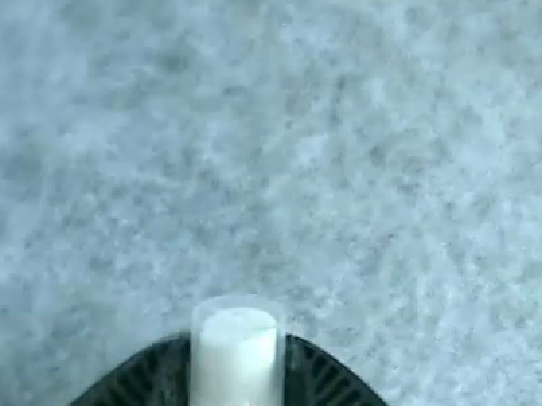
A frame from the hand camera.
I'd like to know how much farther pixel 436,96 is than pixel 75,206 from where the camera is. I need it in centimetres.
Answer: Depth difference is 4.6 centimeters.
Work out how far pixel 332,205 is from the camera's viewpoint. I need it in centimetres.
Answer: About 15.1 centimeters from the camera.
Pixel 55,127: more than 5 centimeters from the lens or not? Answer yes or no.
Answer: Yes
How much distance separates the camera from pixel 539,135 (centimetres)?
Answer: I'd estimate 18.9 centimeters.
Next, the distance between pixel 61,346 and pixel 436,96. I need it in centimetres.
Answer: Just about 11.3 centimeters.
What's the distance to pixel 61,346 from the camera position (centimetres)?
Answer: 11.9 centimeters or so.
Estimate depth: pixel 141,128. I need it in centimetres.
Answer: 12.5 centimeters from the camera.
